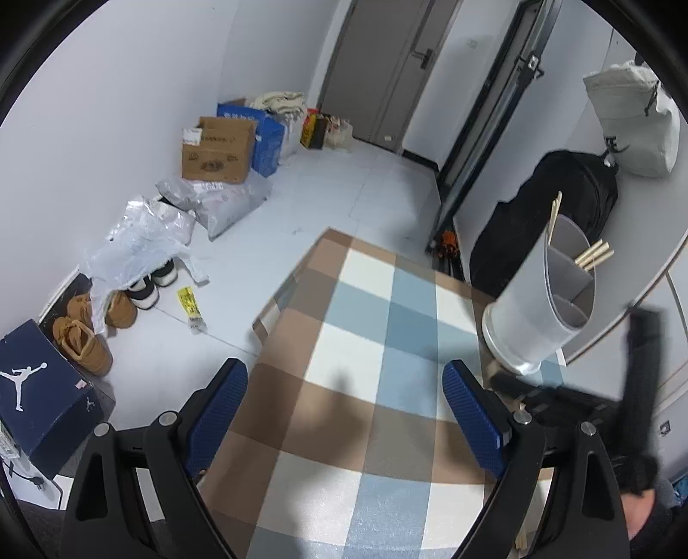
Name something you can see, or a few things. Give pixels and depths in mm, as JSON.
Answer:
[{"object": "cardboard box", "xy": [216, 150], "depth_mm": 765}]

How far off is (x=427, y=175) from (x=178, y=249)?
6.548ft

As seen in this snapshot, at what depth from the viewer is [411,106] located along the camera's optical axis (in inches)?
71.28

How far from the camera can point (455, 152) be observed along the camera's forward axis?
1.774 meters

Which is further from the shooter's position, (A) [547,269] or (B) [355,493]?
(A) [547,269]

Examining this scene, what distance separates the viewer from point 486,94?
4.340 feet

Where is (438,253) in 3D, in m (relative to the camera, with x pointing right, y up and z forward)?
(0.423, 0.179, 1.117)

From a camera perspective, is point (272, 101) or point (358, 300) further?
point (272, 101)

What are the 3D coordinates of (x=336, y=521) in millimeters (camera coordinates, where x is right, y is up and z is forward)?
(-5, -161, 137)

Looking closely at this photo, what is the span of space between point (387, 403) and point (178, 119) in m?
1.078

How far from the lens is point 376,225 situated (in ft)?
3.898

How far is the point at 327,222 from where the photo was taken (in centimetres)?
109.5

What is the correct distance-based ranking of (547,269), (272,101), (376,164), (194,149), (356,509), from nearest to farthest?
(356,509) → (547,269) → (194,149) → (272,101) → (376,164)

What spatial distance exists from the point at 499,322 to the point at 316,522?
28.2 centimetres

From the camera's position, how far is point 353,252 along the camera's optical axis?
0.334 m

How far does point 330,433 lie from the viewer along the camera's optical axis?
184 millimetres

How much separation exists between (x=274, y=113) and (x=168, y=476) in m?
1.391

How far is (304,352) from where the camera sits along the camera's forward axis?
0.224 meters
